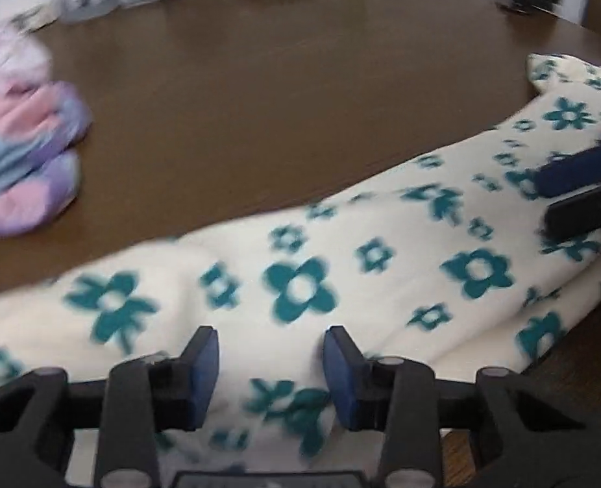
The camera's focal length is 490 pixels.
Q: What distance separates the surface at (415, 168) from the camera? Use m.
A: 0.252
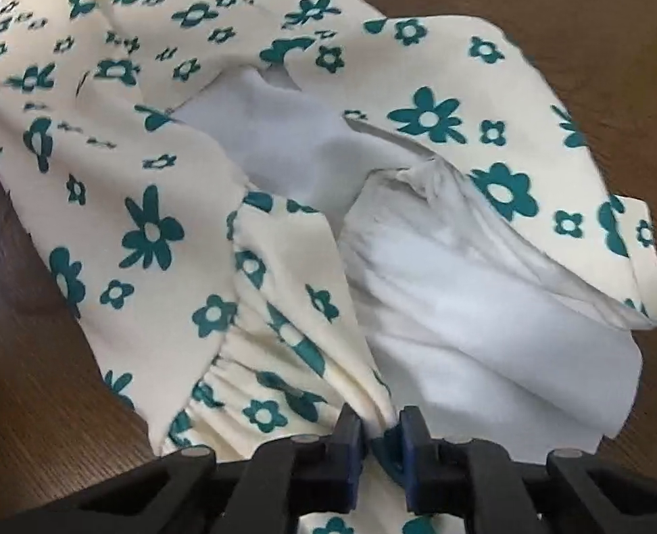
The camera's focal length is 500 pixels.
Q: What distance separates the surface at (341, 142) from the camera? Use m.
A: 0.214
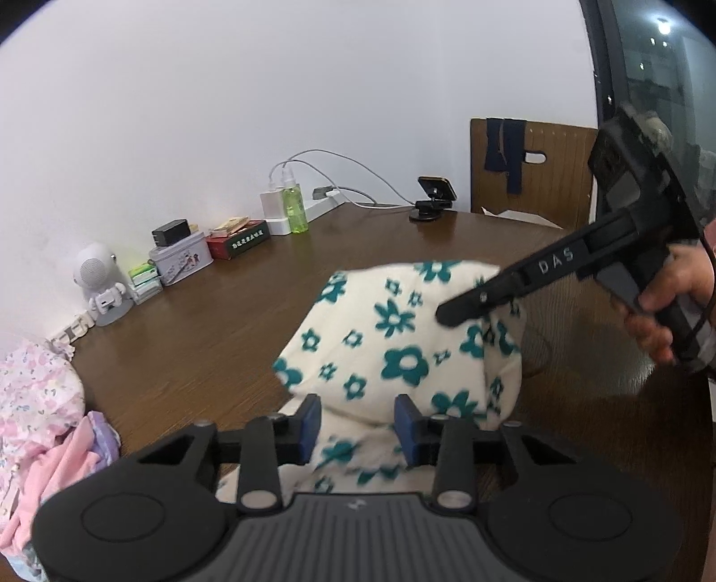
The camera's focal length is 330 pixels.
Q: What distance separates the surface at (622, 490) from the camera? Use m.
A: 0.050
